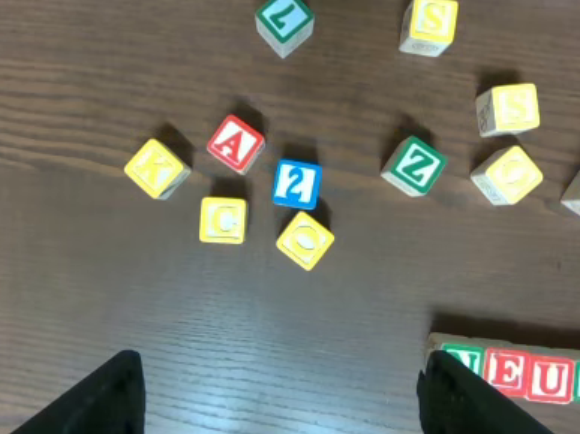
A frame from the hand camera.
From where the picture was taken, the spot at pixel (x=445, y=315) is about 14 inches away.
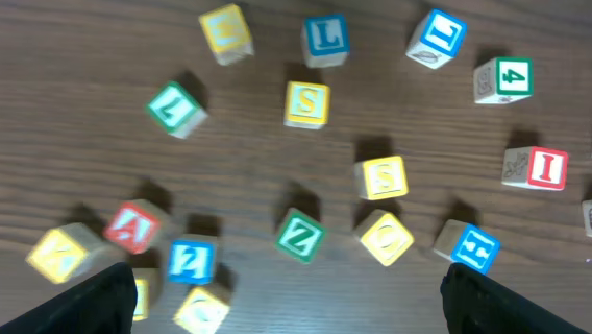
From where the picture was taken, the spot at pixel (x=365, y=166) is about 10 inches away.
